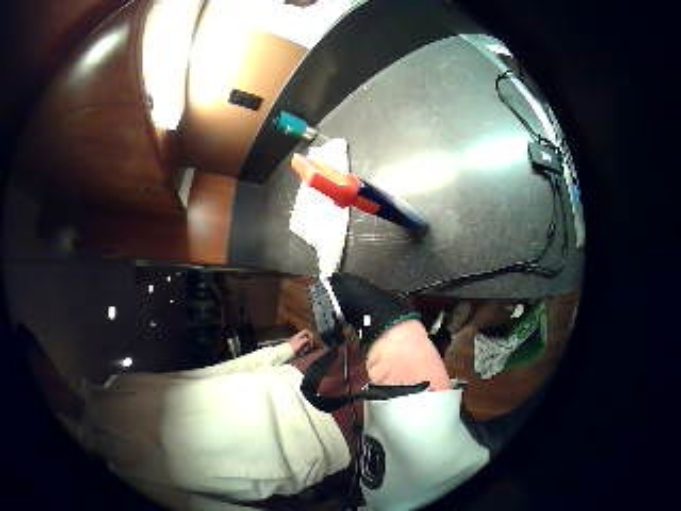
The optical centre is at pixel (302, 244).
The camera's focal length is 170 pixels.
the point at (205, 211) distance from viewpoint: 103.1 cm
the point at (158, 188) camera range: 51.6 cm
lens-to-point at (207, 135) distance: 67.5 cm
viewer distance to the point at (196, 239): 99.9 cm
the point at (399, 162) depth estimate: 30.2 cm
